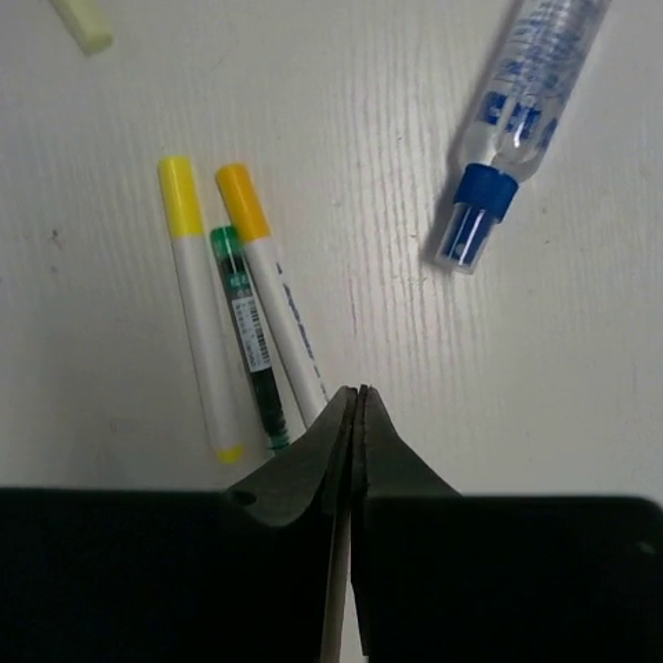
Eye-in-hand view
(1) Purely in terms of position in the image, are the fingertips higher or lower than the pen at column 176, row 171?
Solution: Lower.
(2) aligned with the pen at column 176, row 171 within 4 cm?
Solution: No.
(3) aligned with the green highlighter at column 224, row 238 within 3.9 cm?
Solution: No.
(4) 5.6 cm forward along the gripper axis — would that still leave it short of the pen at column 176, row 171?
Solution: Yes.
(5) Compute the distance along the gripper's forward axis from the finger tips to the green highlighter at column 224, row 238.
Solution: About 8.3 cm.
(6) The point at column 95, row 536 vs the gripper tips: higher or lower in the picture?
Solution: Lower.
